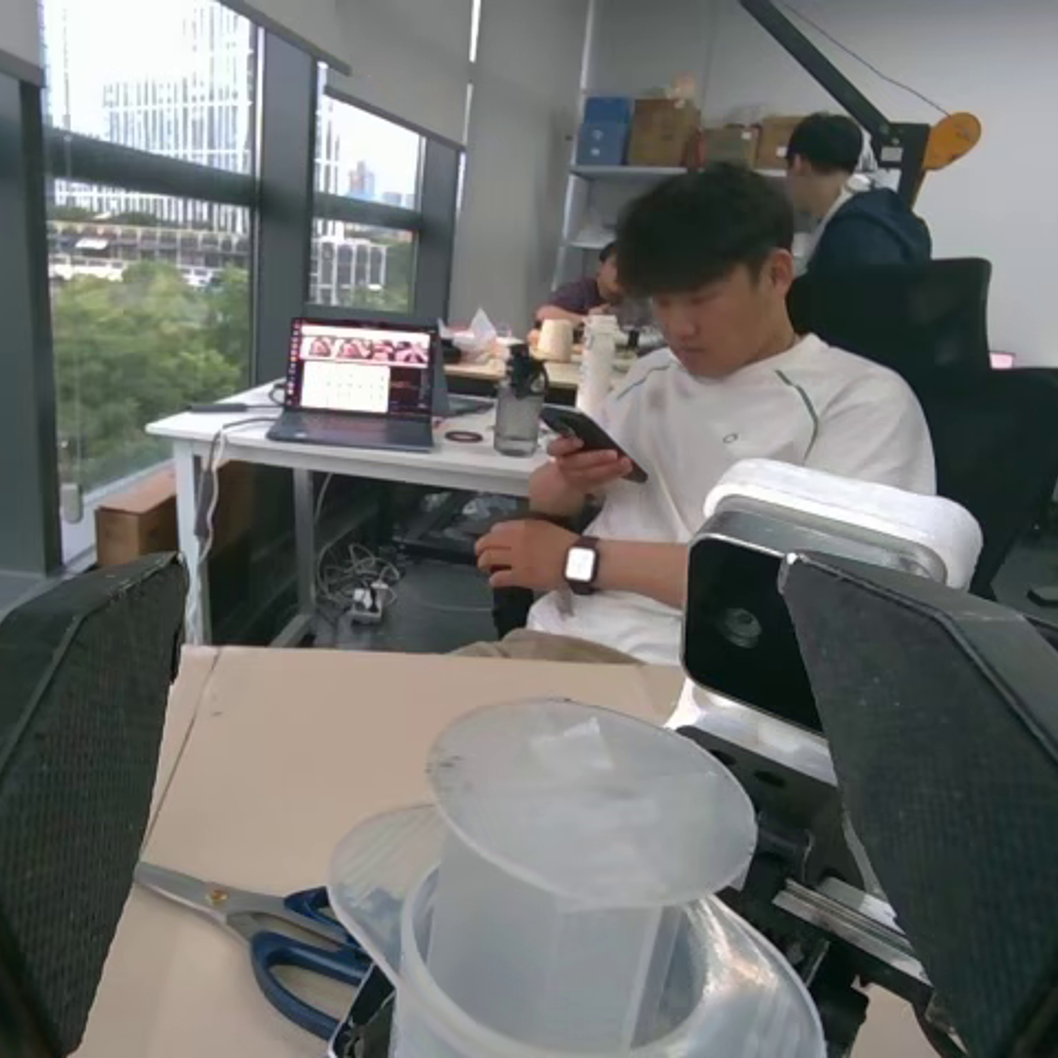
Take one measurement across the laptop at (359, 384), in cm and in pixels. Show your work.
Physical span ≈ 25.8 cm
Opposite edges: (288, 380), (431, 388)
Span in pixels = sqrt((431 - 288)^2 + (388 - 380)^2) = 143 px
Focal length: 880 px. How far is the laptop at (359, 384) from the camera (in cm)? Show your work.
Distance = focal length * physical span / span in pixels = 880 * 25.8 / 143 = 158.8 cm
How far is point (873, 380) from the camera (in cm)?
98.2
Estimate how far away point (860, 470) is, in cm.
94.9
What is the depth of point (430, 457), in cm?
139.5
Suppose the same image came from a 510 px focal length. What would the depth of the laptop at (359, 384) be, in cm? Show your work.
Distance = focal length * physical span / span in pixels = 510 * 25.8 / 143 = 92.0 cm
